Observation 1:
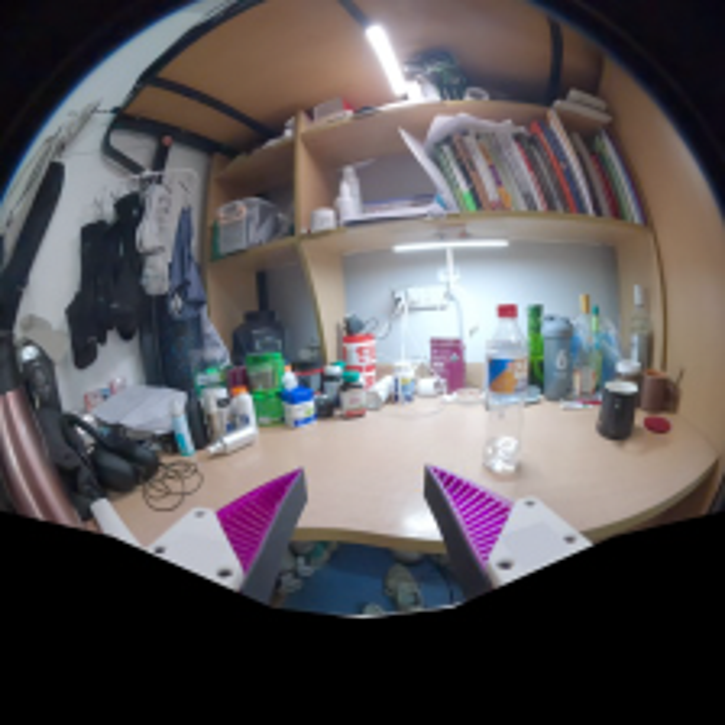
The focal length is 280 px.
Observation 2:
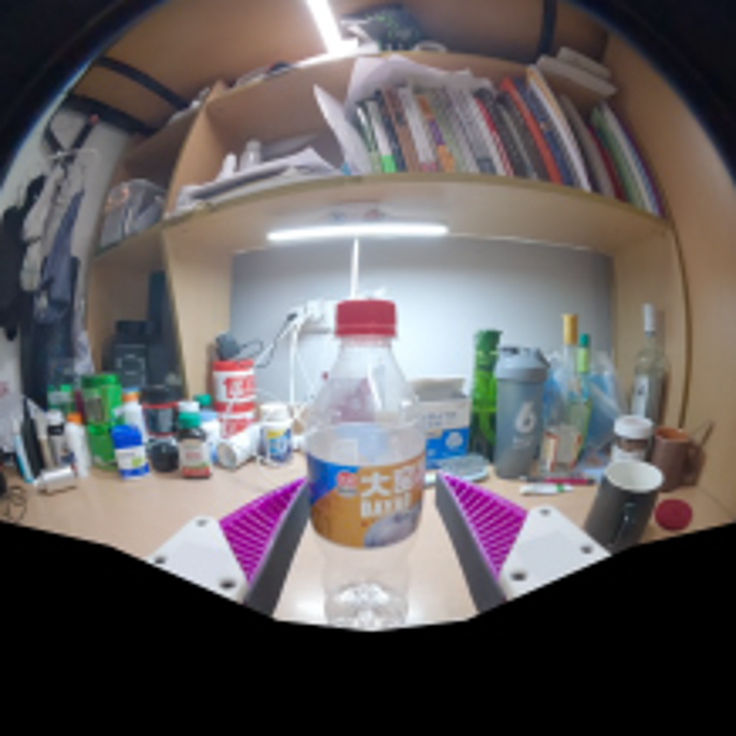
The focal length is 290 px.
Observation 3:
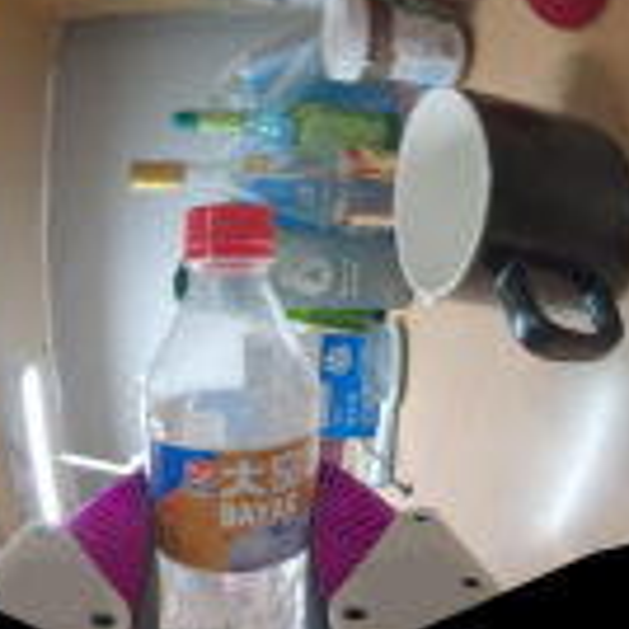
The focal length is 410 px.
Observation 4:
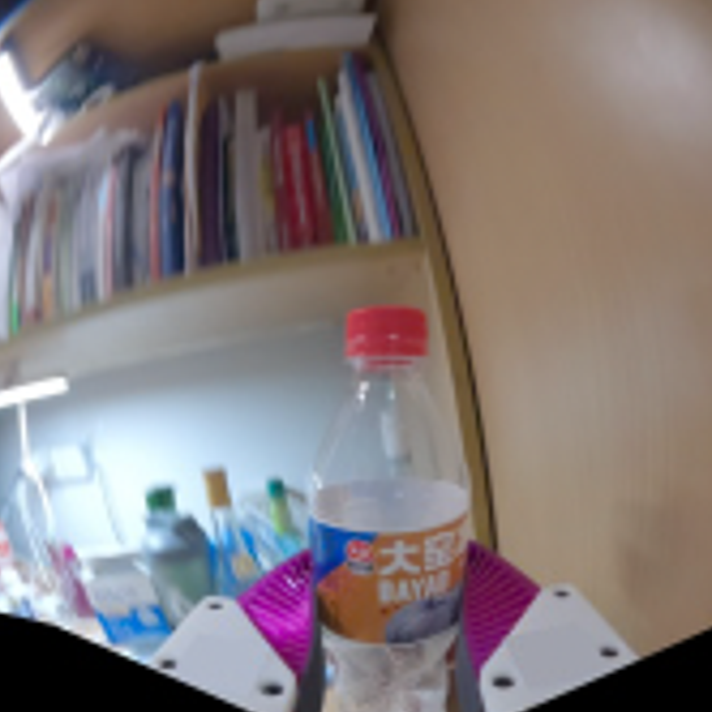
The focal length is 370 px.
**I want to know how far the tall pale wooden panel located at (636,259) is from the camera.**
approximately 135 mm

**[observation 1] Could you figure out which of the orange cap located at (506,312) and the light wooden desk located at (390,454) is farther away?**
the light wooden desk

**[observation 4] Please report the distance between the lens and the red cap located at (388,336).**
approximately 104 mm

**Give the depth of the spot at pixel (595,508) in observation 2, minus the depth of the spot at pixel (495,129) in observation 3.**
99 mm

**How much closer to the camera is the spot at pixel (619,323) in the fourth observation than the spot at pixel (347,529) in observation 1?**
140 mm

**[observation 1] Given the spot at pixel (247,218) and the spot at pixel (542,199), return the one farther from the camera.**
the spot at pixel (247,218)

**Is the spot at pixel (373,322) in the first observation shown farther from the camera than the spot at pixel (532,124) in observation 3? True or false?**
true

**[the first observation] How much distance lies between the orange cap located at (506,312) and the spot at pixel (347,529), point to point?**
approximately 360 mm

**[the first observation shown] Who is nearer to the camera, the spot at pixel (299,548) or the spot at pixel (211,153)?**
the spot at pixel (211,153)

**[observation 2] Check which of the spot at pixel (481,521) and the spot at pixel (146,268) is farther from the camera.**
the spot at pixel (146,268)

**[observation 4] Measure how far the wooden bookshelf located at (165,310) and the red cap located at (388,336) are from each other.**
approximately 368 mm

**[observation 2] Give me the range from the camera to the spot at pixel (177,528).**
approximately 270 mm

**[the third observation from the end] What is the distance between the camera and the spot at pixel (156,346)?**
approximately 779 mm

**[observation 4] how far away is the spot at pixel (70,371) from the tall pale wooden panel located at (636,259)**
approximately 738 mm

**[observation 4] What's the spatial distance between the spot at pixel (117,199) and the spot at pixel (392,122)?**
approximately 369 mm

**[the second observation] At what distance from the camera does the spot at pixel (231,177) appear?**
approximately 300 mm

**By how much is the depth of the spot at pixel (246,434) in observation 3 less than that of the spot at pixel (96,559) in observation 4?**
303 mm

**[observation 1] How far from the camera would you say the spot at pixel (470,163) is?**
approximately 543 mm

